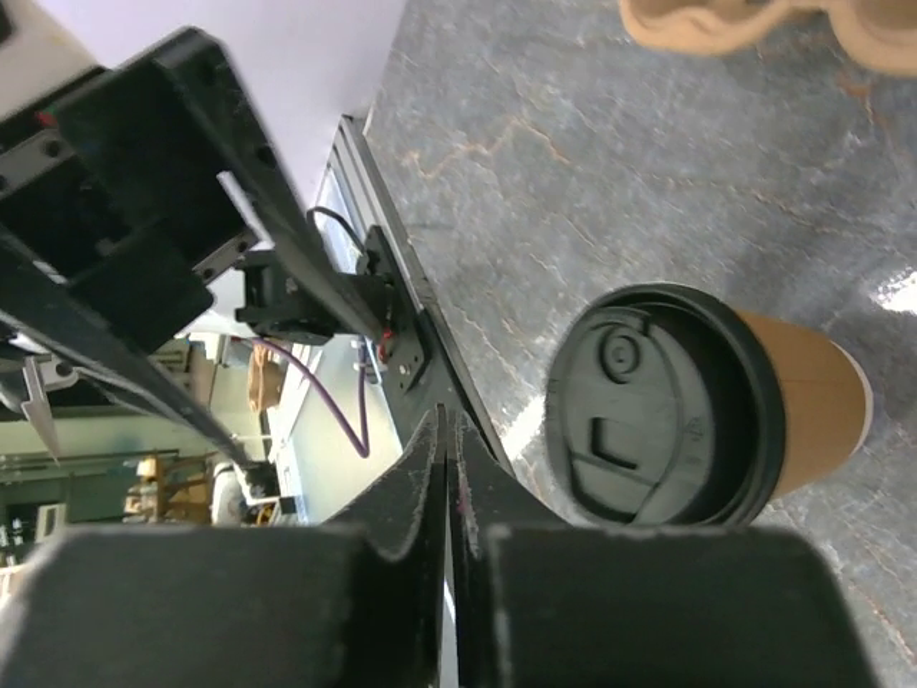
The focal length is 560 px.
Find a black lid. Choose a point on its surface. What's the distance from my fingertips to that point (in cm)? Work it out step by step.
Where the fingertips would meet: at (448, 423), depth ≈ 14.9 cm
Black lid: at (664, 414), depth ≈ 16.6 cm
Forward = object depth − fingertip depth = 16.6 − 14.9 = 1.7 cm
Right of the fingertips ≈ 6.4 cm
Down from the fingertips ≈ 0.0 cm
Distance = √(forward² + right² + down²) = √(1.7² + 6.4² + 0.0²) = 6.6 cm
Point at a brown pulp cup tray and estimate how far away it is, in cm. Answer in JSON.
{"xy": [877, 29], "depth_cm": 17.8}
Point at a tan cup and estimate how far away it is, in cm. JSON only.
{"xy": [826, 387], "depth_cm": 18.5}
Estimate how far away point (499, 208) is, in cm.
43.1
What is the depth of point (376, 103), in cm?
65.2
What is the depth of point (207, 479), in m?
5.150
